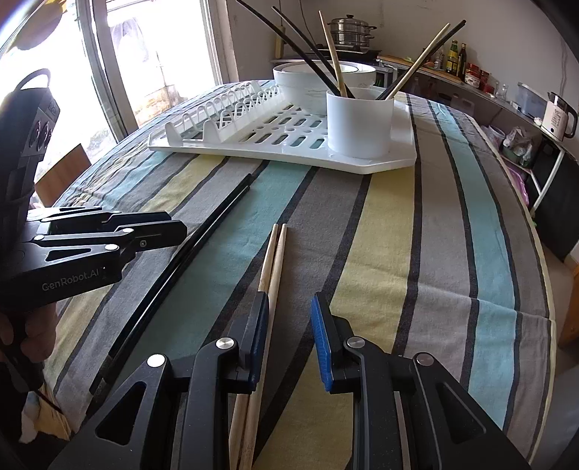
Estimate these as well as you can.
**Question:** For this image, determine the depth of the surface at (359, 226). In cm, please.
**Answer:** 16.7 cm.

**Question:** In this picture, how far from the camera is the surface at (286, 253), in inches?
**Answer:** 6.1 in.

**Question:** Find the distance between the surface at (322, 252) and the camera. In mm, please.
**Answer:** 155 mm.

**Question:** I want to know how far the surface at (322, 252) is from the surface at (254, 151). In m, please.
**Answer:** 0.130 m.

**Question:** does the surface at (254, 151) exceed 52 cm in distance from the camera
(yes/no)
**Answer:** No.

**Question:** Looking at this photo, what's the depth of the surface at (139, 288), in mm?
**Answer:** 144 mm.

